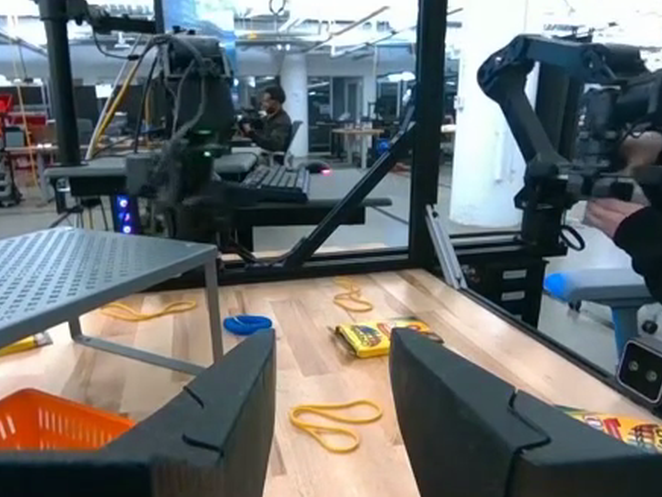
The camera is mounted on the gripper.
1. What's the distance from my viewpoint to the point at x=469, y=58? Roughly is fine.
Its depth is about 395 centimeters.
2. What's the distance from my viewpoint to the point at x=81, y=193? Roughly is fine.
Its depth is about 113 centimeters.
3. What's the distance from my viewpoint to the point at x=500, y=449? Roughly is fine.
Its depth is about 6 centimeters.
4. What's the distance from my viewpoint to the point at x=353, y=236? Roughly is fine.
Its depth is about 109 centimeters.
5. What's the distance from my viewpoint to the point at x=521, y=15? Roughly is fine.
Its depth is about 371 centimeters.
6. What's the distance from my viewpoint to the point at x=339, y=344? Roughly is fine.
Its depth is about 56 centimeters.
